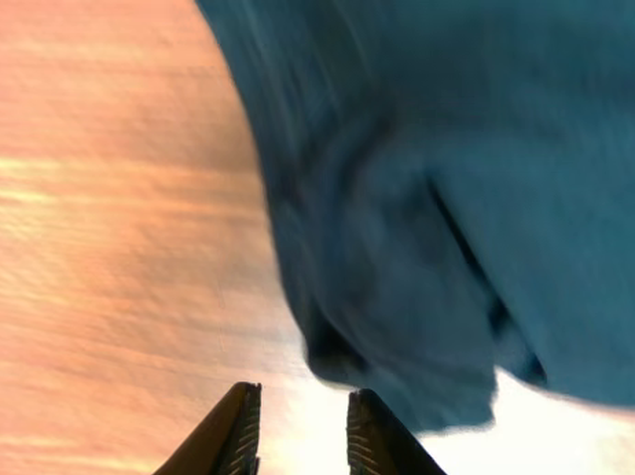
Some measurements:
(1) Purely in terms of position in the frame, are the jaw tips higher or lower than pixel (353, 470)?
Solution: higher
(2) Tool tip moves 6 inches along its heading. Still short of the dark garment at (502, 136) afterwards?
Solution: no
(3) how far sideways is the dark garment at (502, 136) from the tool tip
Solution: right: 7.0 centimetres
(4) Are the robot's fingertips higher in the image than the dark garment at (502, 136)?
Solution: no
